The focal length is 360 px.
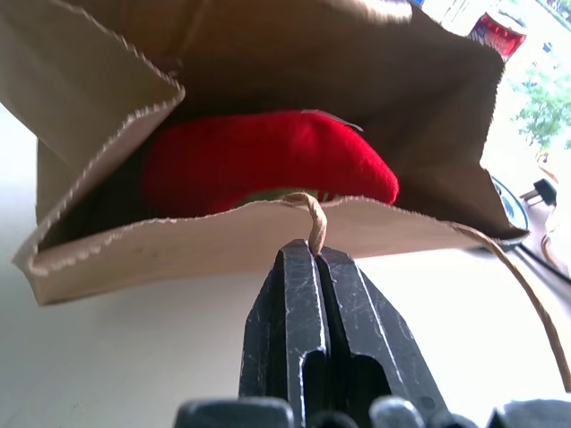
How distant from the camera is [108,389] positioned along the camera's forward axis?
6.60 inches

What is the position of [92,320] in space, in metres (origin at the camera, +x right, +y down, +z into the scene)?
(-0.101, 0.056, 0.182)

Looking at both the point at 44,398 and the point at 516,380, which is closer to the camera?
the point at 44,398

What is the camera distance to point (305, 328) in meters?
0.06

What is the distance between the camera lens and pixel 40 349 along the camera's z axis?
0.17 m

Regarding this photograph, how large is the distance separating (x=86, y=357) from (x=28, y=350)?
0.03 metres

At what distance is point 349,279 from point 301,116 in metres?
0.10

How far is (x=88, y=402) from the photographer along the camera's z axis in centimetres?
16.2

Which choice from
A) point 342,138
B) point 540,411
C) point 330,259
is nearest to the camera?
point 540,411

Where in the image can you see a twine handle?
[314, 218]

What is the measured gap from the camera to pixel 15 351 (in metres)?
0.17

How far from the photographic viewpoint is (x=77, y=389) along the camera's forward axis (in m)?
0.16

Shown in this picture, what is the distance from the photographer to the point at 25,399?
6.14 inches

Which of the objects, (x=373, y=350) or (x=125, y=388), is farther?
(x=125, y=388)

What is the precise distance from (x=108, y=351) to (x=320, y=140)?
0.485ft

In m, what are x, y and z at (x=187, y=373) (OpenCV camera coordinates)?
(-0.051, 0.083, 0.182)

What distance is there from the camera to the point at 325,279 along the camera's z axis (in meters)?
0.07

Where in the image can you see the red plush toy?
[268,165]

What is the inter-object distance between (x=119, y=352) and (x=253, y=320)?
5.74 inches
